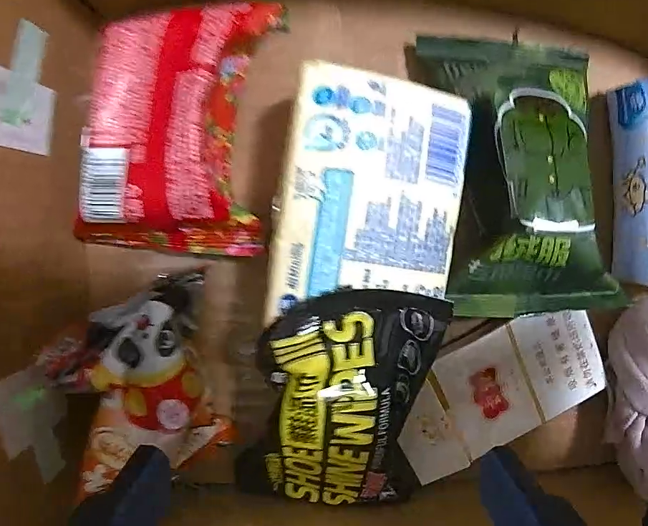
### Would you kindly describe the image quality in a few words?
Slightly soft, but mostly legible

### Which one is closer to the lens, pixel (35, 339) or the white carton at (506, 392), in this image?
pixel (35, 339)

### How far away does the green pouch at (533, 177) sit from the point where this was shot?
141 mm

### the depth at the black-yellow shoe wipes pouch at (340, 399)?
135 mm

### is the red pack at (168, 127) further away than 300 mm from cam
no

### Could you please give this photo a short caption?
Assorted packaged goods in a cardboard box

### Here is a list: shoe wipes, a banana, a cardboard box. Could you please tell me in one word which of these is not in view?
Banana

